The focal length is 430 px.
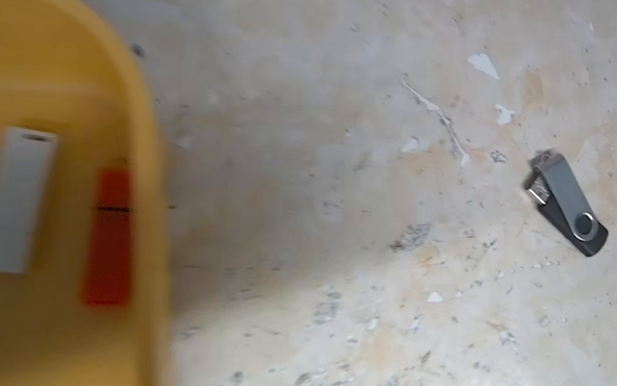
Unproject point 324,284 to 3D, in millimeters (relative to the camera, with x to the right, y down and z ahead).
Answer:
(10, 43, 220)

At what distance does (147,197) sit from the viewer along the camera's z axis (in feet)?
0.52

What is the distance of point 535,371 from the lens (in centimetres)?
21.4

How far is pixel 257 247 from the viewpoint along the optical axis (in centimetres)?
22.2

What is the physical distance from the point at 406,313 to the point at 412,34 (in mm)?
143

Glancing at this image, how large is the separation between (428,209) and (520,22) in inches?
4.85

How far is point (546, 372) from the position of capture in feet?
0.70

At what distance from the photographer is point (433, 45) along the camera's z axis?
0.770 feet

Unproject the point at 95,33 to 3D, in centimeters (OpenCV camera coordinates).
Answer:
(-6.7, -5.0, 16.3)

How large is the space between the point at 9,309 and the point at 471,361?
20.9cm

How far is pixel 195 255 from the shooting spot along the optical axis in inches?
8.71

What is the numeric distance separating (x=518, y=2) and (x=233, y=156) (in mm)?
185

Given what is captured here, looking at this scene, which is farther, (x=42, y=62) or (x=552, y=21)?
(x=552, y=21)

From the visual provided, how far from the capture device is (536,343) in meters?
0.22

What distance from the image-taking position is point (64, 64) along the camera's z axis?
0.21 metres

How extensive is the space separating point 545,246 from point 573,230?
0.69 inches

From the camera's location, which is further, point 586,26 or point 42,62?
point 586,26

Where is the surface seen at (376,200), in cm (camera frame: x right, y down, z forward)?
(3.7, 0.4, 22.5)

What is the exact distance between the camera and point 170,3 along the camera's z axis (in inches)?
9.28

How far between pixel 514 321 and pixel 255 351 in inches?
5.27
